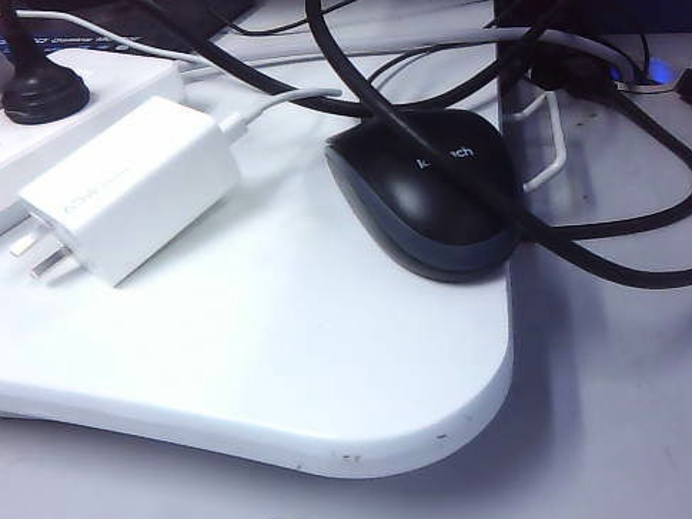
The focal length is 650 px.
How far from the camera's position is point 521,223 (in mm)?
219

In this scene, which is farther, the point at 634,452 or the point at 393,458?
the point at 634,452

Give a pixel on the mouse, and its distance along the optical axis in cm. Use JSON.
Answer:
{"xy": [434, 193], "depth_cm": 22.3}

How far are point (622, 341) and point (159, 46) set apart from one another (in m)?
0.336

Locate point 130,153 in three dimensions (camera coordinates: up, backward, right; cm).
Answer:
(4.0, -24.6, -8.1)

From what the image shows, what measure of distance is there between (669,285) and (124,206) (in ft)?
0.688

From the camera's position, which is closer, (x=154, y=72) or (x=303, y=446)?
(x=303, y=446)

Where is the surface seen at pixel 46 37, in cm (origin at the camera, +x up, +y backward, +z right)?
(15.3, -45.7, -20.7)

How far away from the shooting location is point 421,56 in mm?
412

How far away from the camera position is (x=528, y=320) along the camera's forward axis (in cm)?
29.4

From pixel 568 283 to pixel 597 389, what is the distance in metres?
0.068

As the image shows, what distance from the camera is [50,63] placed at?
0.303 m

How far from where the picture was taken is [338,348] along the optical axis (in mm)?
208

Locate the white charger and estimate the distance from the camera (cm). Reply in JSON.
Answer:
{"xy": [134, 186], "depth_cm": 23.6}

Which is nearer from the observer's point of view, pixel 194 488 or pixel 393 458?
pixel 393 458

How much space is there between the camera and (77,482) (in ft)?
0.792

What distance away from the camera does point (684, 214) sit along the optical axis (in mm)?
352

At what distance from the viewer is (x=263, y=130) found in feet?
1.135

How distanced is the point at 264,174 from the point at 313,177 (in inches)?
0.93
